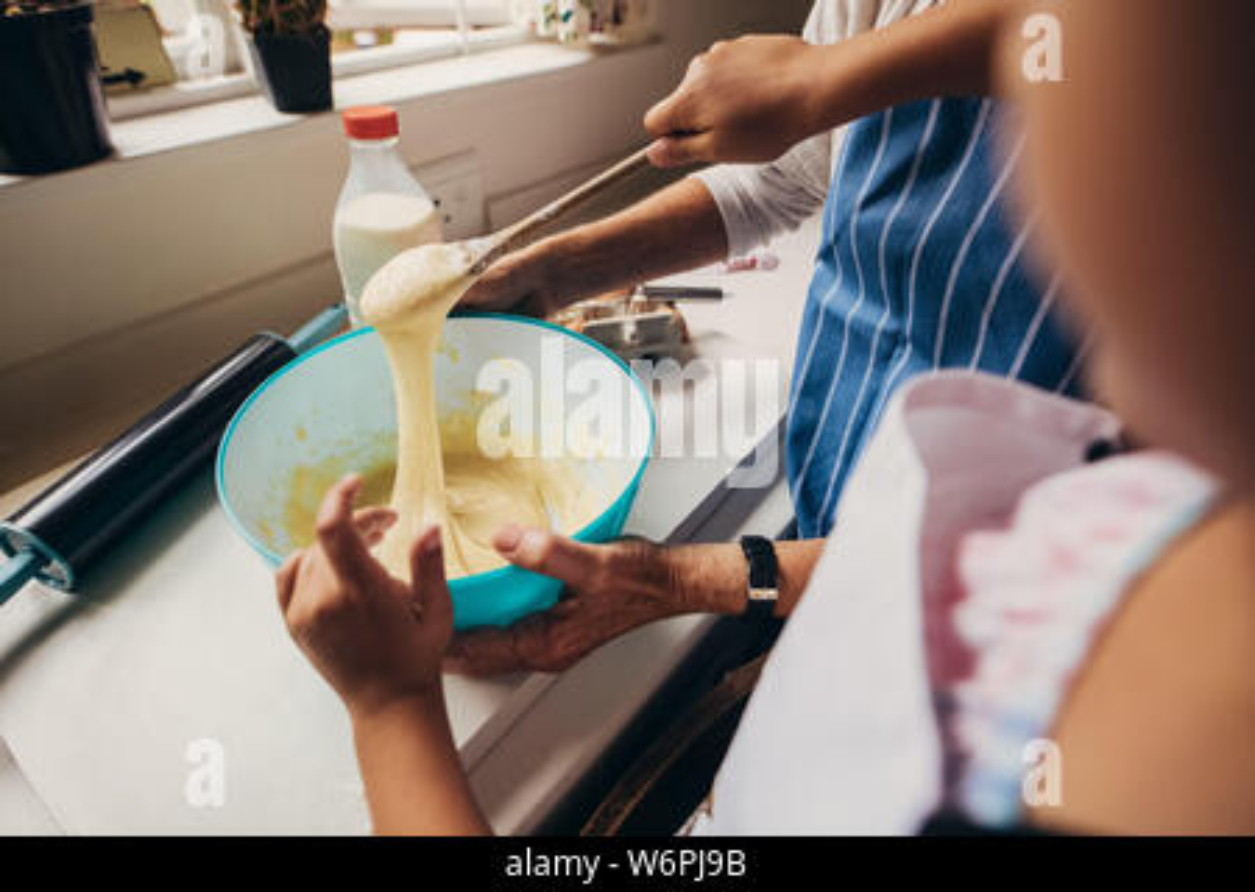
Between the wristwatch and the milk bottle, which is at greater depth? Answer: It's the milk bottle.
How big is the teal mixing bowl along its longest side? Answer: Around 11.7 in long.
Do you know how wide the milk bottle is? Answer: 2.9 in wide.
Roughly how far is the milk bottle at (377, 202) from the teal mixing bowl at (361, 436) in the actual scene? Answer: That's roughly 7.2 in.
